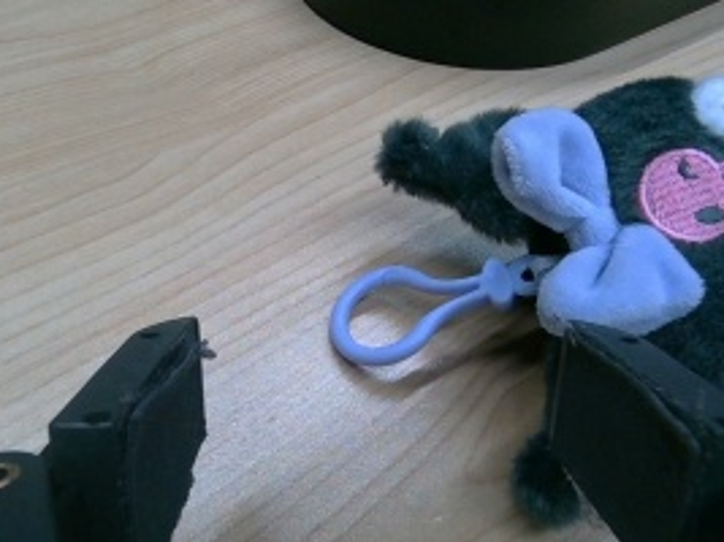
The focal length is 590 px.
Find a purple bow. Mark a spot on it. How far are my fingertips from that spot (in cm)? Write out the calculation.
Where the fingertips would meet: at (373, 364), depth ≈ 11.4 cm
Purple bow: at (622, 285), depth ≈ 10.8 cm
Ahead = object depth − fingertip depth = 10.8 − 11.4 = -0.6 cm
Right of the fingertips ≈ 4.6 cm
Down from the fingertips ≈ -1.5 cm
Straight-line distance = √(ahead² + right² + down²) = √((-0.6)² + 4.6² + (-1.5)²) = 4.9 cm
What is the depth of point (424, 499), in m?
0.124
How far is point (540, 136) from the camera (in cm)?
11.2
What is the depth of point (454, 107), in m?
0.201
